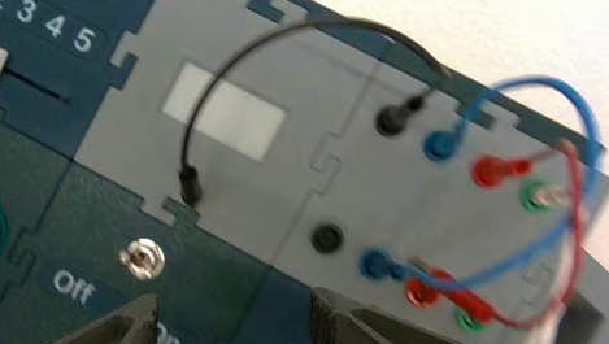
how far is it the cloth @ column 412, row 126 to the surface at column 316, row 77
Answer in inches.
I can't see the cloth here.
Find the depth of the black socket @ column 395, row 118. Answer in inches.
I'd say 9.6 inches.
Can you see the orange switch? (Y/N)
N
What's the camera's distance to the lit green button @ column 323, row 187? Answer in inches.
I'd need a view that shows the lit green button, and this one doesn't.
